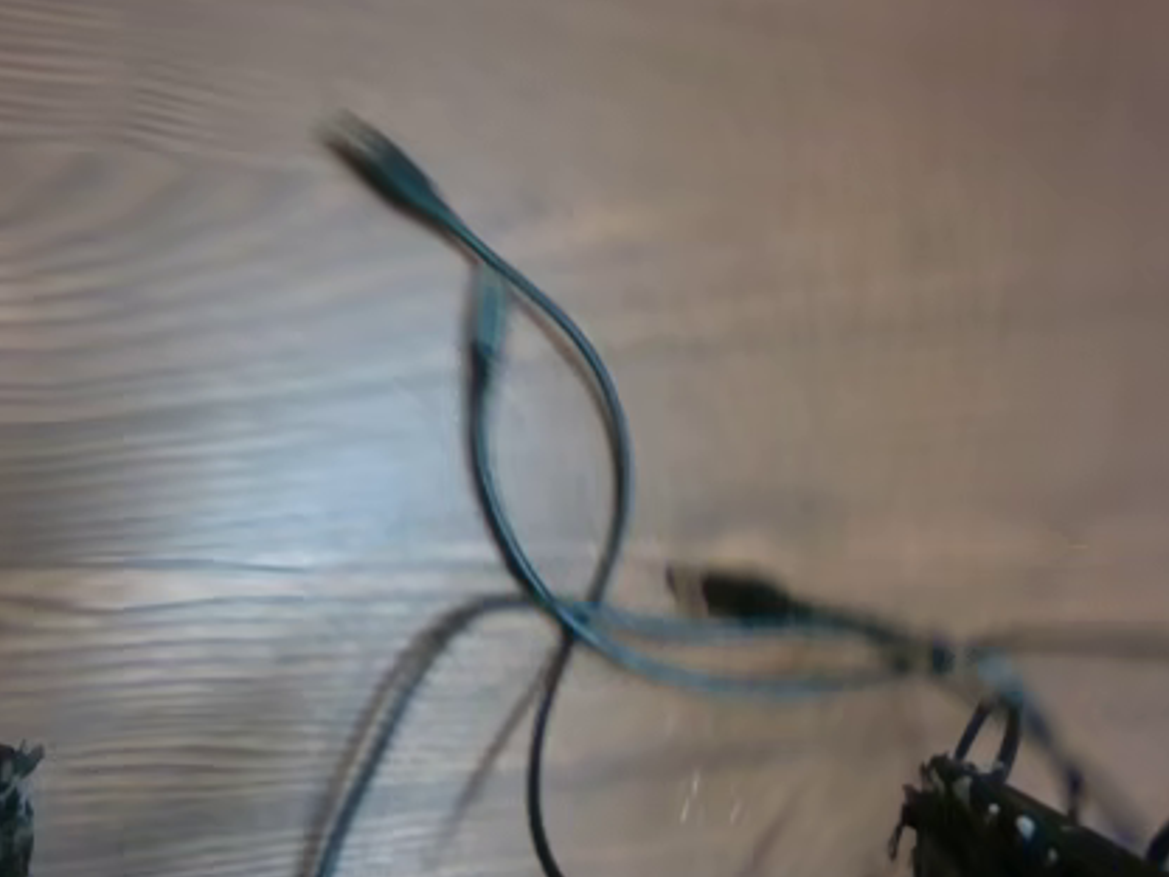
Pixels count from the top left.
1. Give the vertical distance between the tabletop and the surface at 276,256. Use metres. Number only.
0.000
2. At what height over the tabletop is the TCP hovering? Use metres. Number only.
0.190
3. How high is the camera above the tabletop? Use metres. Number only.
0.282
